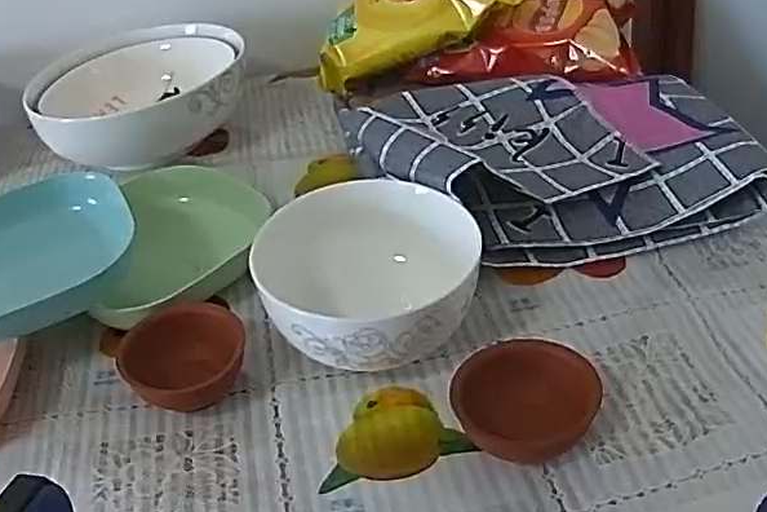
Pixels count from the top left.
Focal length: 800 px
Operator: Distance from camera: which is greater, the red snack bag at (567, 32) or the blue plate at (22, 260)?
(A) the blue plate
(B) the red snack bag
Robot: B
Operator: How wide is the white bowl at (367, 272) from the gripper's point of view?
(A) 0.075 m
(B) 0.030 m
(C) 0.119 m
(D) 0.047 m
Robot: C
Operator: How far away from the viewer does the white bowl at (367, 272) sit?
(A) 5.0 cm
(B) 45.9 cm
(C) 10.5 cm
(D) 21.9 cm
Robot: B
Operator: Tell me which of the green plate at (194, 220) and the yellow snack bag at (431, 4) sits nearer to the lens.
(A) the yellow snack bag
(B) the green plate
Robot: B
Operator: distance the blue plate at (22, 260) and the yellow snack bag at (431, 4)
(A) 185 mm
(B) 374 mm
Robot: B
